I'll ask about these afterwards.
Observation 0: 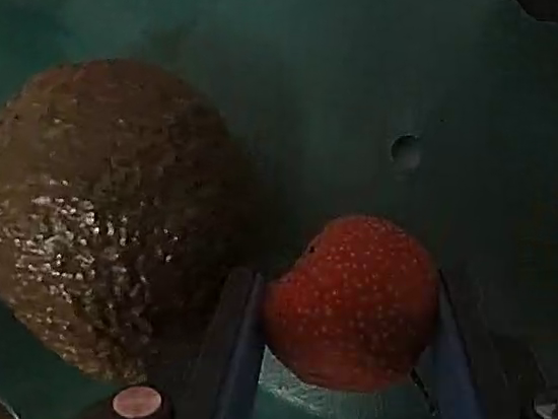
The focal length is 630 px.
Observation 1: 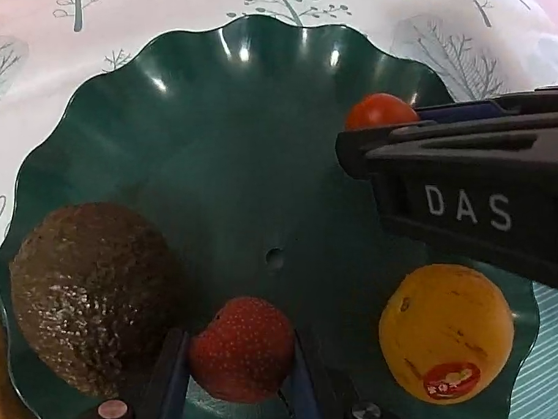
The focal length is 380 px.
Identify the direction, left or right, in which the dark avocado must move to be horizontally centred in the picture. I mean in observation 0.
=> right
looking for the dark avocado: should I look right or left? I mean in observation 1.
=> left
